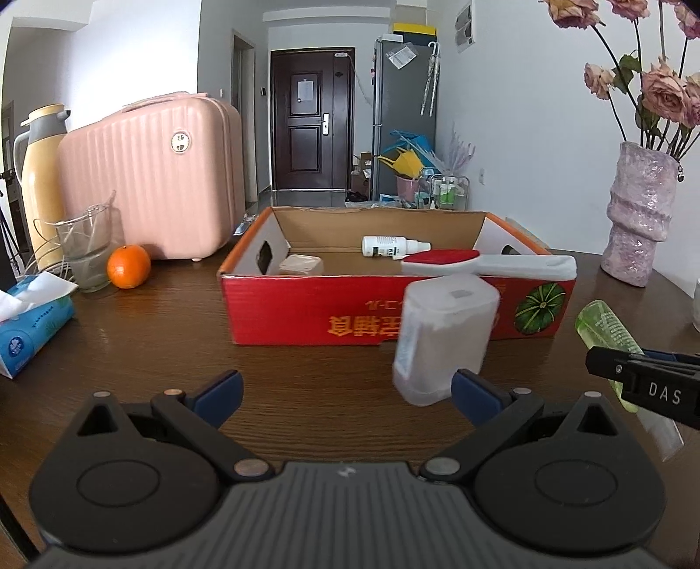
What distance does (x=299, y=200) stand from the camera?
12.980 feet

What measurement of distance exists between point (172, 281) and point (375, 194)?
2733mm

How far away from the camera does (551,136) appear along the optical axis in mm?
924

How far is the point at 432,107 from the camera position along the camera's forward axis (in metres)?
2.462

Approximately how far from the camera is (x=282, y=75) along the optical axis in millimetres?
3674

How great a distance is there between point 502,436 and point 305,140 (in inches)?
181.87

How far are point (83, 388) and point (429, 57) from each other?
305.1 centimetres

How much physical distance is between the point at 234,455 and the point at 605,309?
0.771ft

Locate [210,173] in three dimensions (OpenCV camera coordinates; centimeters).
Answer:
(-17.4, -15.0, 36.9)

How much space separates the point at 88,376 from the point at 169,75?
2733 mm

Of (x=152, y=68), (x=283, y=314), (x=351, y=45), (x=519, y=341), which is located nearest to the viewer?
(x=283, y=314)

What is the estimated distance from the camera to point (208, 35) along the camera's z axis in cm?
191.0

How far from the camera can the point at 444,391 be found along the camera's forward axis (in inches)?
8.55

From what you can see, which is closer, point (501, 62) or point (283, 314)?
point (283, 314)

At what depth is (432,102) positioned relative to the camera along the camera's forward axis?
7.992 ft

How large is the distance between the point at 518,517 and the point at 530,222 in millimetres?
1348

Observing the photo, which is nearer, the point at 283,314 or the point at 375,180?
the point at 283,314

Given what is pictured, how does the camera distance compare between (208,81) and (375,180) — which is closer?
(208,81)

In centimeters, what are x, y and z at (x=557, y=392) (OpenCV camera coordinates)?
(17.2, 8.3, 22.0)

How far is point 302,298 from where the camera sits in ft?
0.822

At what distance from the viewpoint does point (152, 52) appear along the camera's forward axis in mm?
1766

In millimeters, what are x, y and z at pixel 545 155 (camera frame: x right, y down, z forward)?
(738, -510, 985)

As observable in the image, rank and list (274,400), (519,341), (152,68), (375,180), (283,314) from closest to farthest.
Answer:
(274,400) < (283,314) < (519,341) < (152,68) < (375,180)
